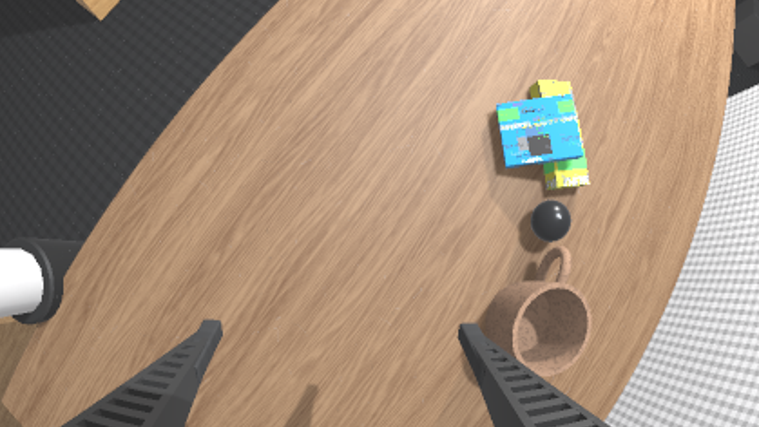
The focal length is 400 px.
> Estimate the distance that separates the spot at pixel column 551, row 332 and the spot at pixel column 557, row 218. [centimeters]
11.3 cm
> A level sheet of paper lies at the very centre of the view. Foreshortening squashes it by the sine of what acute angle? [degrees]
81 deg
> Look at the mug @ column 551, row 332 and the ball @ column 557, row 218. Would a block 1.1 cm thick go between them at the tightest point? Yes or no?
no
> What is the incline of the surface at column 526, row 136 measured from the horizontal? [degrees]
25 deg
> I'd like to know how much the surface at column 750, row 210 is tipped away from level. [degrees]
90 deg
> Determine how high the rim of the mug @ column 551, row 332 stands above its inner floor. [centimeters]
6.0 cm
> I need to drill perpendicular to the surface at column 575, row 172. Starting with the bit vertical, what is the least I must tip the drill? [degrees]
0 deg
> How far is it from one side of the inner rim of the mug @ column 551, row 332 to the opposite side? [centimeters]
7.1 cm
